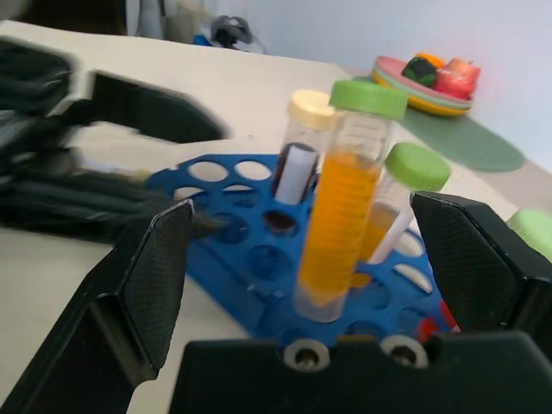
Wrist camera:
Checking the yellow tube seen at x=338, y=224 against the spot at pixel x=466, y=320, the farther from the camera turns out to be the yellow tube seen at x=338, y=224.
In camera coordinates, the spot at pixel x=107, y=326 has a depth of 6.3 cm.
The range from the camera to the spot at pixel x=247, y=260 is 19.4 cm.
